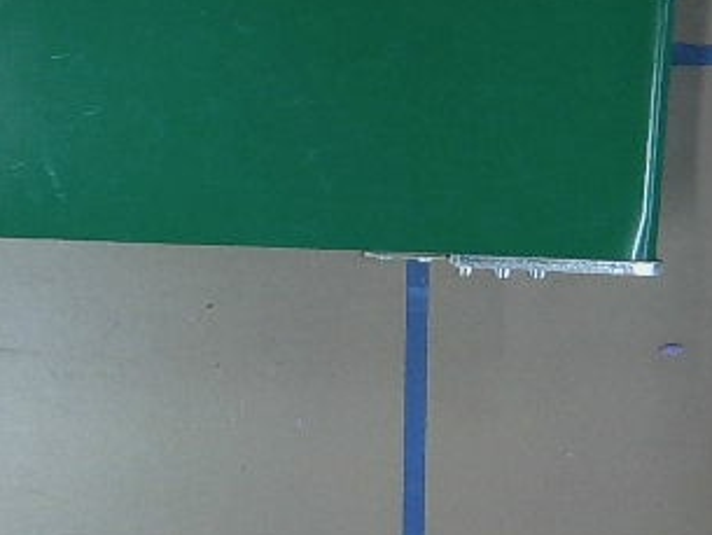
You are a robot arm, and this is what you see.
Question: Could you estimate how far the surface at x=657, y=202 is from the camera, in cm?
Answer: 41.6 cm

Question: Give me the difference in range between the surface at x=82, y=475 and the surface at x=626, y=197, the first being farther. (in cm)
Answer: 8.1 cm

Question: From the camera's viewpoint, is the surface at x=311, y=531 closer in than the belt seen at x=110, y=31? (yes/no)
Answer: No

